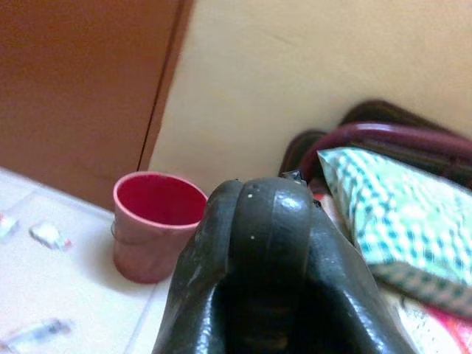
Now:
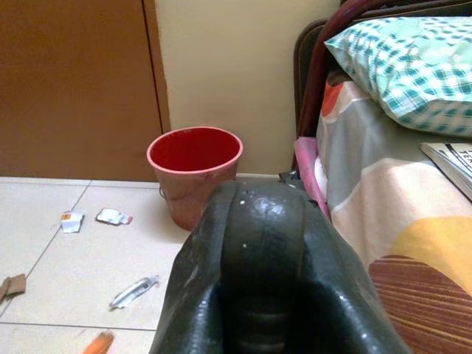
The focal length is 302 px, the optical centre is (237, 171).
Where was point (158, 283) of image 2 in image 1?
[67, 328]
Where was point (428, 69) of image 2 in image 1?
[400, 225]
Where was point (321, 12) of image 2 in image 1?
[323, 124]
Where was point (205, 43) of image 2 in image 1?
[211, 107]
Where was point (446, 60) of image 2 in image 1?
[417, 222]
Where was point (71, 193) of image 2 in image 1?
[13, 192]
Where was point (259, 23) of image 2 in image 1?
[266, 110]
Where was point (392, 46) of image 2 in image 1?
[376, 187]
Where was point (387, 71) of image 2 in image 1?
[366, 211]
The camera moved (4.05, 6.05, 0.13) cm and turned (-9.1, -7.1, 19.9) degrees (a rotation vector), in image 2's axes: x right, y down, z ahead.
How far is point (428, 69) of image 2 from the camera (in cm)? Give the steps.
Match in image 1: (400, 225)
Lens distortion: small
With the camera's turn undone = (400, 225) rotated by (9.1, 7.1, -19.9) degrees = (452, 110)
Parallax in y = 110 - 69 = 41 px
Pixels from centre = 110 - 171 = -61 px
Depth = (focal length × move down - pixels from centre × move ahead) / parallax = (302 × 6.05 - (-61) × 0.13) / 41 = (1827.1 - (-7.93)) / 41 = 1835.03 / 41 = 44.8 cm
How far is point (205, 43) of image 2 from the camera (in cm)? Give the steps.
Match in image 1: (211, 107)
Lens distortion: small
With the camera's turn undone = (211, 107) rotated by (9.1, 7.1, -19.9) degrees = (218, 63)
Parallax in y = 63 - 43 = 20 px
Pixels from centre = 63 - 171 = -108 px
Depth = (focal length × move down - pixels from centre × move ahead) / parallax = (302 × 6.05 - (-108) × 0.13) / 20 = (1827.1 - (-14.04)) / 20 = 1841.14 / 20 = 92.1 cm
